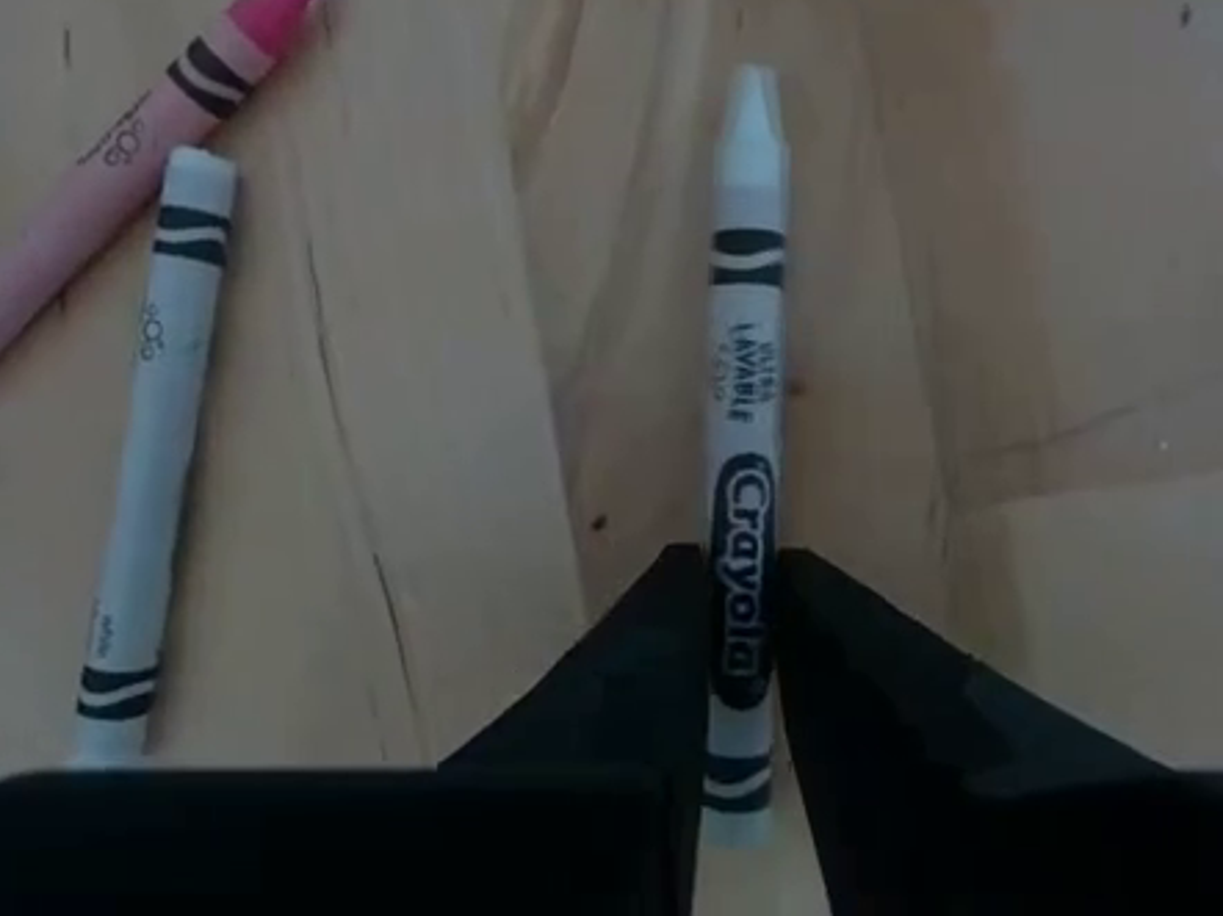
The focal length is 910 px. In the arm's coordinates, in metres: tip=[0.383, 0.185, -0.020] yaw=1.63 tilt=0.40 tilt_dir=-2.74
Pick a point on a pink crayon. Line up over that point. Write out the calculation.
Pink crayon: pixel (76, 197)
Where the gripper would land: (751, 577)
Gap right in the image ≈ -0.090 m
Gap up in the image ≈ 0.048 m
Image right, in the arm's axes = (cos(yaw), sin(yaw)) = (cos(1.63), sin(1.63)) = (-0.059, 0.998)
Image up, in the arm's axes = (-sin(yaw), cos(yaw)) = (-0.998, -0.059)
Move = gap right × image right + gap up × image up = -0.090 × (-0.059, 0.998) + 0.048 × (-0.998, -0.059) = (-0.043, -0.093) m
Goal = tip + move = (0.383, 0.185) + (-0.043, -0.093) = (0.340, 0.092) m
Distance to move = √((-0.043)² + (-0.093)²) = 0.102 m
Lined up to begin with (within 0.02 m)? 0.102 ≥ 0.02, so no
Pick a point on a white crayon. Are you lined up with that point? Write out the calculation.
White crayon: pixel (740, 336)
Where the gripper would land: (751, 577)
Gap right in the image ≈ -0.001 m
Gap up in the image ≈ 0.029 m
Image right, in the arm's axes = (cos(yaw), sin(yaw)) = (cos(1.63), sin(1.63)) = (-0.059, 0.998)
Image up, in the arm's axes = (-sin(yaw), cos(yaw)) = (-0.998, -0.059)
Move = gap right × image right + gap up × image up = -0.001 × (-0.059, 0.998) + 0.029 × (-0.998, -0.059) = (-0.029, -0.003) m
Goal = tip + move = (0.383, 0.185) + (-0.029, -0.003) = (0.354, 0.182) m
Distance to move = √((-0.029)² + (-0.003)²) = 0.029 m
Lined up (within 0.02 m)? 0.029 ≥ 0.02, so no
